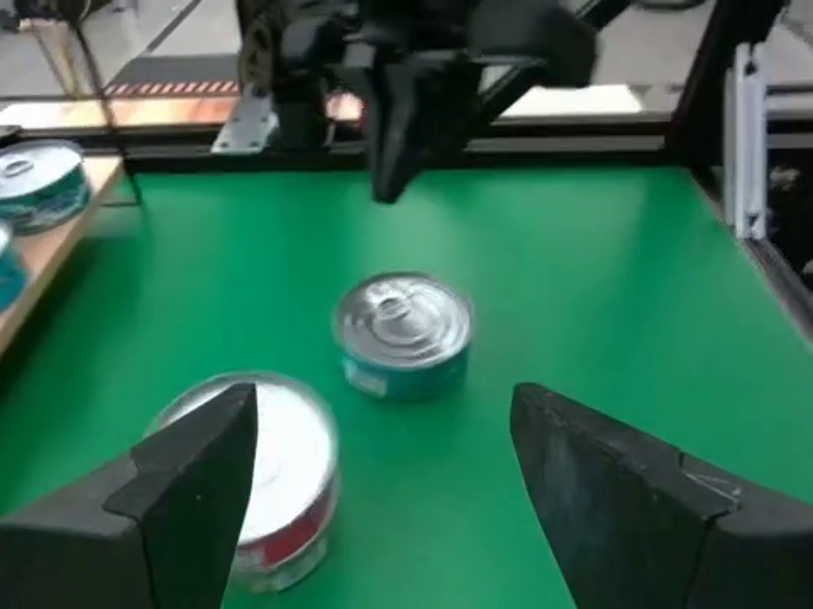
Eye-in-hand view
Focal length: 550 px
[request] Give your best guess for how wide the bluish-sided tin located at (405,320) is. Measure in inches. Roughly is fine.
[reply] It's about 3in across.
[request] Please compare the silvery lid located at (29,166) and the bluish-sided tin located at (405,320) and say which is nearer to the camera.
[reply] The bluish-sided tin is closer.
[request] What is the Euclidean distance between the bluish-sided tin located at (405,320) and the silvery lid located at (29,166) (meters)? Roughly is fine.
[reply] They're about 0.31m apart.
